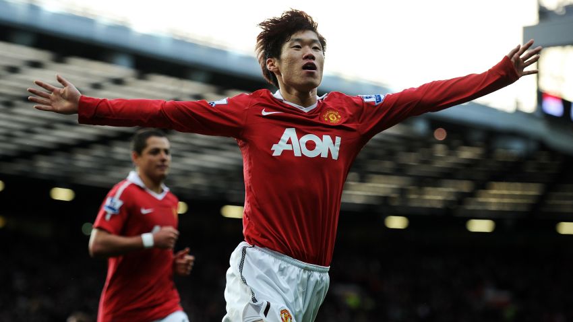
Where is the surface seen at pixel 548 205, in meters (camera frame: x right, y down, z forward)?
(11.57, 1.95, 31.59)

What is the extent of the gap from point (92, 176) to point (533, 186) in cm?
1779

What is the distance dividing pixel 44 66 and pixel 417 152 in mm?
12707

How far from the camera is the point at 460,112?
1897cm

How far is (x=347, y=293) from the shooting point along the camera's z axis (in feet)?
89.9

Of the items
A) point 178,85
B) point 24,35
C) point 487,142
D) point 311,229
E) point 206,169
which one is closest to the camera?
point 311,229

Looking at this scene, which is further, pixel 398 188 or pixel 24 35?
pixel 398 188

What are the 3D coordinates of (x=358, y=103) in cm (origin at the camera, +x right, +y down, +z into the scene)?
(42, -33, 414)

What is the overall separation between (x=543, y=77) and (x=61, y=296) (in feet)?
57.5

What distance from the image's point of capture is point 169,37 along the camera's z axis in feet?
48.4

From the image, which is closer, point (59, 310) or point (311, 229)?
point (311, 229)

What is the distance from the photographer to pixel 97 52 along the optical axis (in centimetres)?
1423

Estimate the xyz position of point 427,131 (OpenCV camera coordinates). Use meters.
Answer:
(3.93, -0.82, 20.02)

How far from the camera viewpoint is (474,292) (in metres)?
28.5

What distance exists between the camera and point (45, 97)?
375 cm

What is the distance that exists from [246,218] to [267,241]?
0.24 m

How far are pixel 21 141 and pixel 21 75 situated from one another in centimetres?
768

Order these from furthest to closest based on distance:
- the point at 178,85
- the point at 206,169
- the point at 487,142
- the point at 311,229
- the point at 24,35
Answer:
1. the point at 206,169
2. the point at 487,142
3. the point at 178,85
4. the point at 24,35
5. the point at 311,229

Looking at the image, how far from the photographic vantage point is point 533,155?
2339 centimetres

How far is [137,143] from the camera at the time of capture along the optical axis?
6.05 meters

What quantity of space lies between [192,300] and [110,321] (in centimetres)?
2120

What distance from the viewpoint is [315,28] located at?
426 centimetres
